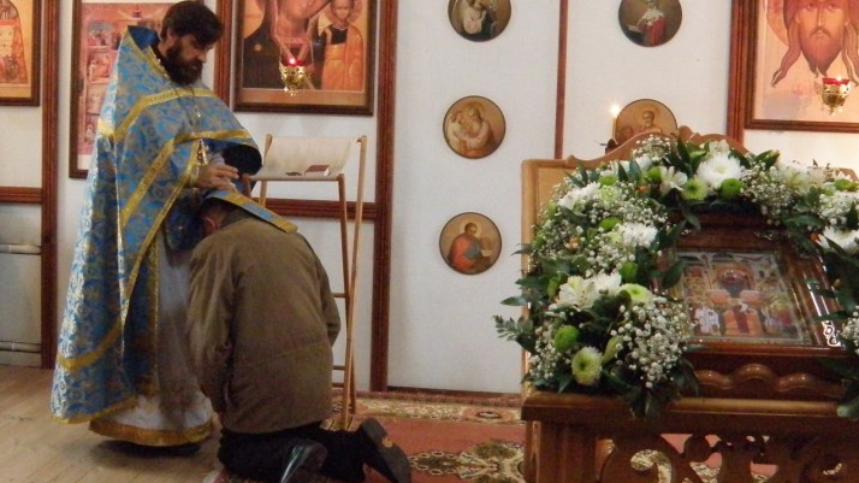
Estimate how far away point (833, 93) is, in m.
3.96
